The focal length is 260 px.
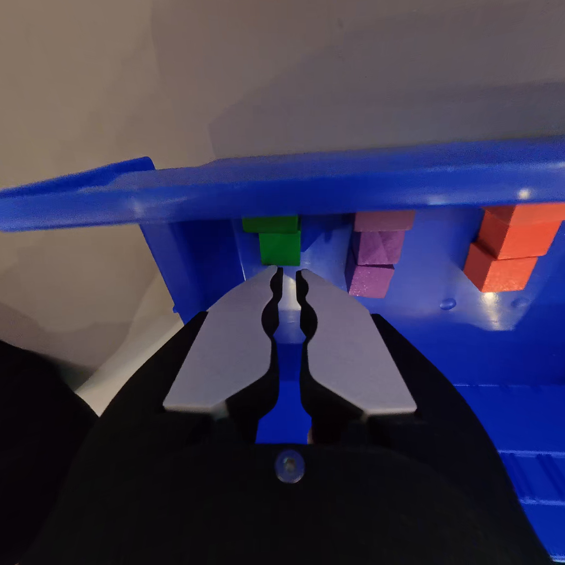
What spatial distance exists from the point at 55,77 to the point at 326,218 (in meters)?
0.133

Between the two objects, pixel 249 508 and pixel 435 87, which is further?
pixel 435 87

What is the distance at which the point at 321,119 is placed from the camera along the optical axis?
0.113 meters

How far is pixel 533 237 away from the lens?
4.38 inches

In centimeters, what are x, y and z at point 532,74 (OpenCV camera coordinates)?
(9.7, -8.1, 9.8)

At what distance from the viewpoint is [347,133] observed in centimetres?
11.5

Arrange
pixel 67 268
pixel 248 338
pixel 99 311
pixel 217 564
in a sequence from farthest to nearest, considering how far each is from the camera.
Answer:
1. pixel 99 311
2. pixel 67 268
3. pixel 248 338
4. pixel 217 564

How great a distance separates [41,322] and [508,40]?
1.053 feet

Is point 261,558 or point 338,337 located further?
point 338,337

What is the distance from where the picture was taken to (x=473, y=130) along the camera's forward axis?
0.110 metres

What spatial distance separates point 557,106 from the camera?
10.2 centimetres

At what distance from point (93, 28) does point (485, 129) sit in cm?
16.4

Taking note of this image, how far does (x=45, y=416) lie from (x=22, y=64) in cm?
25.6

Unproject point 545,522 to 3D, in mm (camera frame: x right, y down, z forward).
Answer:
(158, 143, 147)

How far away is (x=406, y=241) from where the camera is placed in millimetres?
140

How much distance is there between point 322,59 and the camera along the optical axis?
0.102 metres

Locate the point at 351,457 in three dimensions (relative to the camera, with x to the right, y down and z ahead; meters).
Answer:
(0.014, 0.035, 0.051)

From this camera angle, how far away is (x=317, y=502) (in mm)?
45

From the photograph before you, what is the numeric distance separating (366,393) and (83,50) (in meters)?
0.165

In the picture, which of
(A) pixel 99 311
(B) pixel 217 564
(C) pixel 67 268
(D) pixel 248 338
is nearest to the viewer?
(B) pixel 217 564

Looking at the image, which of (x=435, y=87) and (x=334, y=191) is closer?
(x=334, y=191)

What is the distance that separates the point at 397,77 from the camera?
0.336 feet

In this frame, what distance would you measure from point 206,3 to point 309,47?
0.040 meters
